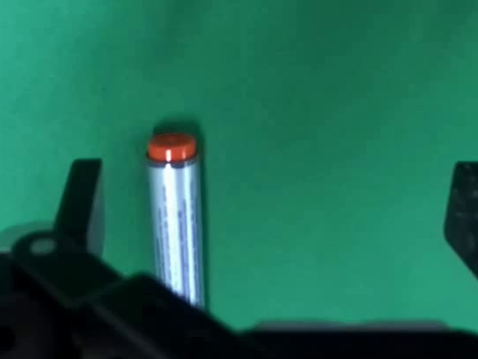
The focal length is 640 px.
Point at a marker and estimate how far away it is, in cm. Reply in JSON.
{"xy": [174, 147], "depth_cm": 22.5}
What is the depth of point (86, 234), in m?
0.125
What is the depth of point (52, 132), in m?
0.234
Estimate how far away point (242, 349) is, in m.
0.082
